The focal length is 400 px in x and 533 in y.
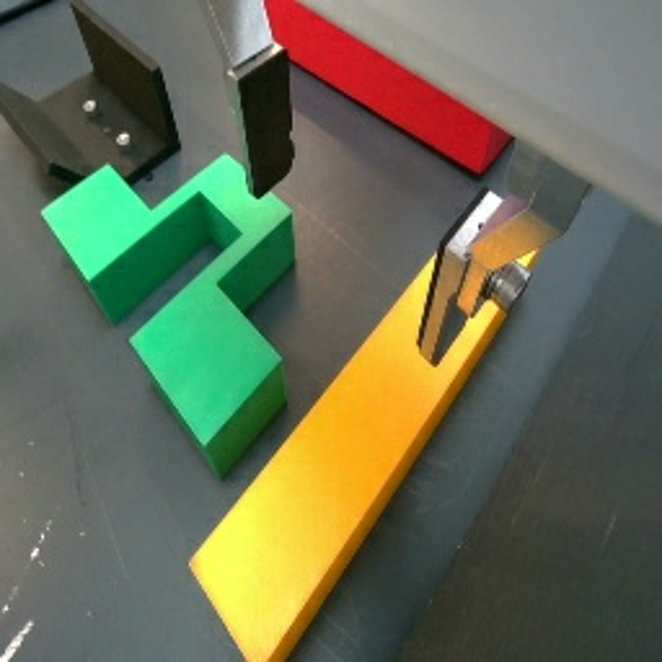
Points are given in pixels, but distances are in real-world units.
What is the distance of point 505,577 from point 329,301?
0.138 metres

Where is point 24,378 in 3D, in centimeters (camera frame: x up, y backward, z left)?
(-2.0, -21.9, 16.4)

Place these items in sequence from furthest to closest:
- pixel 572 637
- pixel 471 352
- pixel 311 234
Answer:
1. pixel 311 234
2. pixel 471 352
3. pixel 572 637

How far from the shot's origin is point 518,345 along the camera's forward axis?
0.724 ft

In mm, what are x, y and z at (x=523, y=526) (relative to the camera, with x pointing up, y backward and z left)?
(-57, -154, -77)

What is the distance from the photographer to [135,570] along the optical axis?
175 millimetres

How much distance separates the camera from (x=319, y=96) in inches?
13.04

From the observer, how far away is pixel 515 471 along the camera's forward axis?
17.5 centimetres

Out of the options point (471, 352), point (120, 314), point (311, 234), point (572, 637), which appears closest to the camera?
point (572, 637)

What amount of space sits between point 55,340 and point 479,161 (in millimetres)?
278

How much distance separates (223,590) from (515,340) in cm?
17.6

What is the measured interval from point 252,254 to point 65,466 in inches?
4.79

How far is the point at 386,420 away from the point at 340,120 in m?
0.216

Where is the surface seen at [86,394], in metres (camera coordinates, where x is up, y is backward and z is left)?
(-0.026, -0.214, 0.127)

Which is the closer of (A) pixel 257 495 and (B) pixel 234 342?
(A) pixel 257 495

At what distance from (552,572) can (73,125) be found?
1.225 ft

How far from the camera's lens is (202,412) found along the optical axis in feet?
0.572

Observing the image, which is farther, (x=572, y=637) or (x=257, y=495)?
(x=257, y=495)

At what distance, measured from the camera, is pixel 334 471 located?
0.154 meters

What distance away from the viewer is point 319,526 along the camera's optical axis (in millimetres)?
146

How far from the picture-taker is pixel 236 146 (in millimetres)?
305

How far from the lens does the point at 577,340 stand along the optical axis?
8.14 inches

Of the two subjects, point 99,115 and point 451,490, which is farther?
point 99,115
